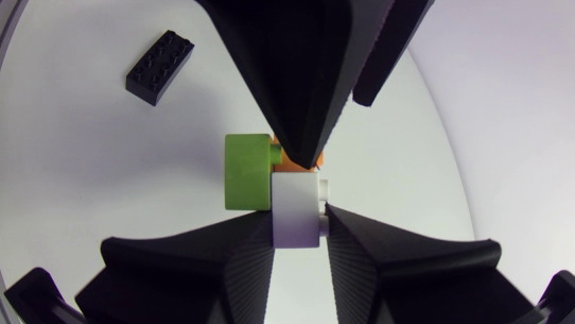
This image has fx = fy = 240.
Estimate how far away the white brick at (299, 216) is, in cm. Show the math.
Real size ≈ 3.6 cm
Edge pixels: (299, 172), (299, 248)
Size in the image = 248 - 172 = 76 px
Distance from the camera = focal length * real size / size in the image = 240 * 3.6 / 76 = 11.4 cm
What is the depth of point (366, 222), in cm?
8.3
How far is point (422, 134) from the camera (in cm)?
47.9
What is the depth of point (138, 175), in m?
0.142
